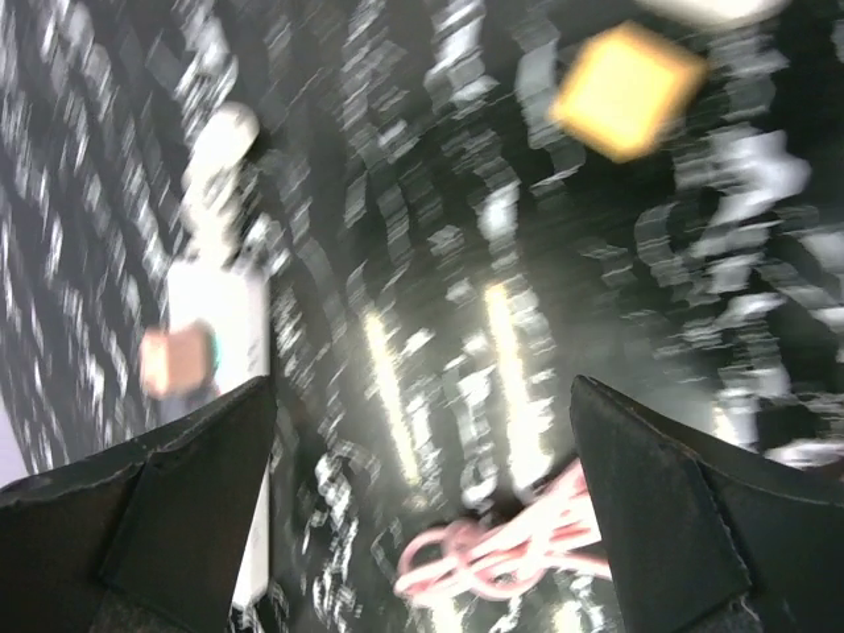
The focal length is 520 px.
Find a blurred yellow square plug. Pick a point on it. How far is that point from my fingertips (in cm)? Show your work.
Where the fingertips would meet: at (421, 389), depth ≈ 14.9 cm
Blurred yellow square plug: at (625, 91), depth ≈ 23.0 cm
Ahead = object depth - fingertip depth = 23.0 - 14.9 = 8.1 cm
Right of the fingertips ≈ 9.1 cm
Down from the fingertips ≈ -12.3 cm
Straight-line distance = sqrt(ahead^2 + right^2 + down^2) = sqrt(8.1^2 + 9.1^2 + (-12.3)^2) = 17.3 cm
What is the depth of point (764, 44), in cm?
22.3
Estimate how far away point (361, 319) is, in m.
0.359
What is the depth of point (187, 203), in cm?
36.3
